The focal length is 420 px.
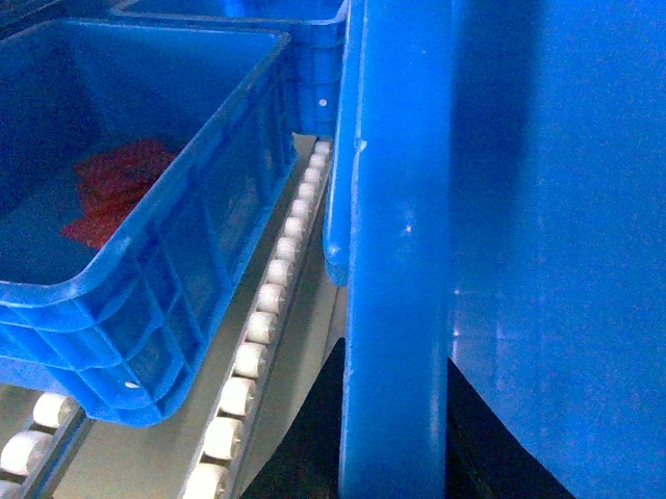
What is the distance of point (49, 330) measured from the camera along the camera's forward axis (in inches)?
9.35

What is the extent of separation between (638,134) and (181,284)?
31.0cm

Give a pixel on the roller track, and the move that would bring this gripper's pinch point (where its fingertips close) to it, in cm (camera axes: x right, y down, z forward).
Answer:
(261, 323), offset (-8.9, 4.1, 31.5)

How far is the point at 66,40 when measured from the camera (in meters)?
0.547

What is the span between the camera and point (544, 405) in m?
0.209

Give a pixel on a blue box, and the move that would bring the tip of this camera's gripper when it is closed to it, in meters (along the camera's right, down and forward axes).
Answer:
[136, 239], offset (-0.137, -0.035, 0.160)

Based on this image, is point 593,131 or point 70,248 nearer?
point 593,131

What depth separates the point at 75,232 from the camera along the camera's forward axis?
1.591ft

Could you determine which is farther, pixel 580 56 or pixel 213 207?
pixel 213 207

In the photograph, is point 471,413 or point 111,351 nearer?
point 471,413

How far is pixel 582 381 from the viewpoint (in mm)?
207

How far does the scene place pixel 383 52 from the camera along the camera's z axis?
7.5cm

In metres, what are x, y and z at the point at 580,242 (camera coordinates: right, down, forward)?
(0.123, -0.009, 0.215)

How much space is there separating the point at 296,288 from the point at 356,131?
40.9 centimetres

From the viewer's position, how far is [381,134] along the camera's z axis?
0.071 meters

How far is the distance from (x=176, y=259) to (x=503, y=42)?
26.1cm

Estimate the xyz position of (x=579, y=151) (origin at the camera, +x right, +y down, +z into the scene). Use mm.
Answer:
(126, -58, 222)

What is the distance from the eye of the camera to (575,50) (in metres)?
0.224

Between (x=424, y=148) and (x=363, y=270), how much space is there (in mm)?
23
